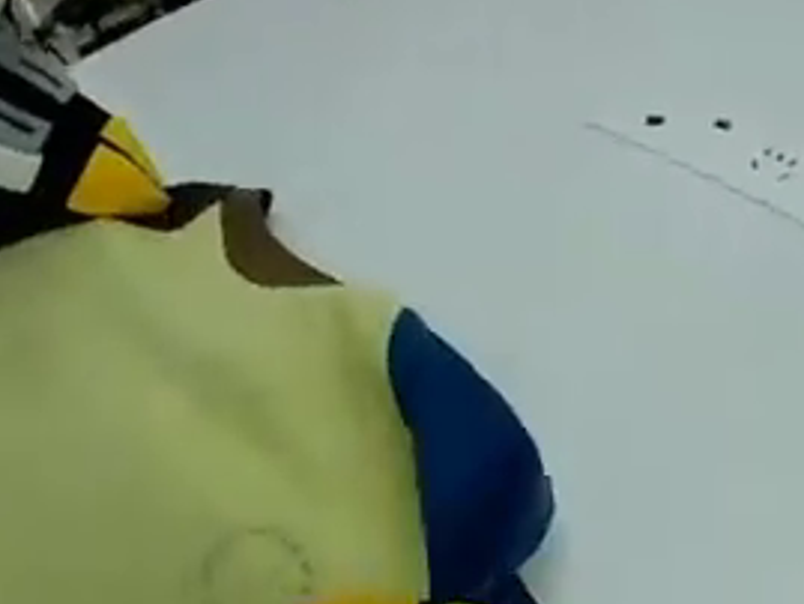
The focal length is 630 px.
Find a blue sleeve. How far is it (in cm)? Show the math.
Location: (479, 464)
Edge pixels: (416, 466), (534, 443)
Size in pixels = √((534 - 416)² + (466 - 443)²) = 120 px
Physical size ≈ 2.8 cm
Depth = focal length × physical size / size in pixels = 630 × 2.8 / 120 = 14.7 cm
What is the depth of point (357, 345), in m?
0.19
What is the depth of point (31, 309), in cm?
23.4
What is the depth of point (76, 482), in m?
0.18
